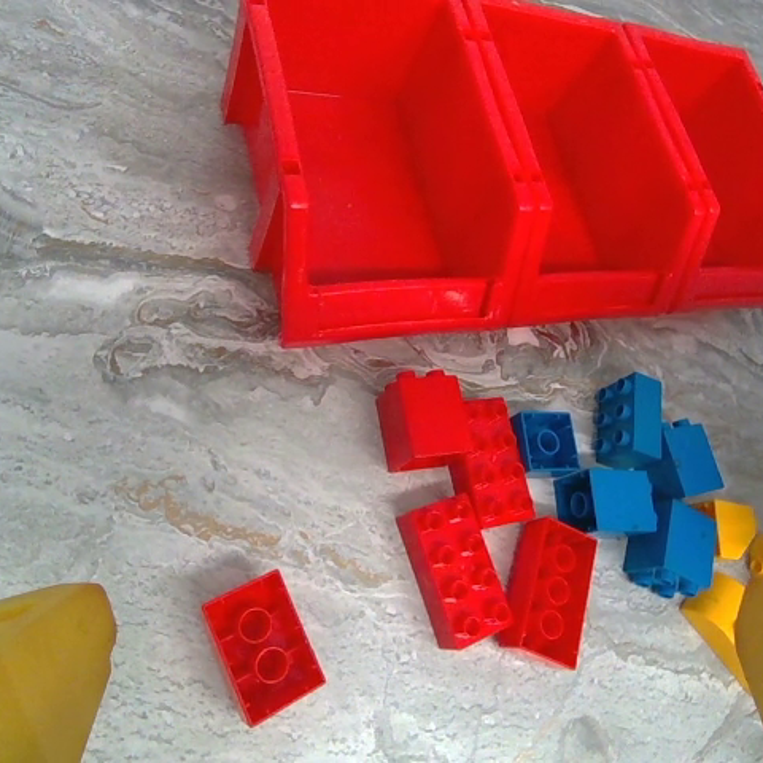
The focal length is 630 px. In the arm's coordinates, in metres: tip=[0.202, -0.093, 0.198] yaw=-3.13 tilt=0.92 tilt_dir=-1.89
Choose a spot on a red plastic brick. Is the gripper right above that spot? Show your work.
Red plastic brick: at (269, 663)
Where the gripper would land: (244, 636)
Gap right in the picture: about 0.010 m
Gap up in the picture: about -0.010 m
Picture right, in the arm's axes = (cos(yaw), sin(yaw)) = (cos(-3.13), sin(-3.13)) = (-1.000, -0.012)
Picture up, in the arm's axes = (-sin(yaw), cos(yaw)) = (0.012, -1.000)
Move = gap right * picture right + gap up * picture up = 0.010 * (-1.000, -0.012) + (-0.010) * (0.012, -1.000) = (-0.010, 0.010) m
New position = tip + move = (0.202, -0.093) + (-0.010, 0.010) = (0.192, -0.083) m
Distance to move = sqrt((-0.010)^2 + 0.010^2) = 0.014 m
Lined up (within 0.02 m)? 0.014 < 0.02, so yes
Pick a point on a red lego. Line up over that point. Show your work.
Red lego: at (552, 568)
Where the gripper would land: (244, 636)
Gap right in the picture: about 0.141 m
Gap up in the picture: about 0.031 m
Picture right, in the arm's axes = (cos(yaw), sin(yaw)) = (cos(-3.13), sin(-3.13)) = (-1.000, -0.012)
Picture up, in the arm's axes = (-sin(yaw), cos(yaw)) = (0.012, -1.000)
Move = gap right * picture right + gap up * picture up = 0.141 * (-1.000, -0.012) + 0.031 * (0.012, -1.000) = (-0.141, -0.033) m
New position = tip + move = (0.202, -0.093) + (-0.141, -0.033) = (0.061, -0.126) m
Distance to move = sqrt((-0.141)^2 + (-0.033)^2) = 0.145 m
Already lined up (within 0.02 m)? 0.145 >= 0.02, so no
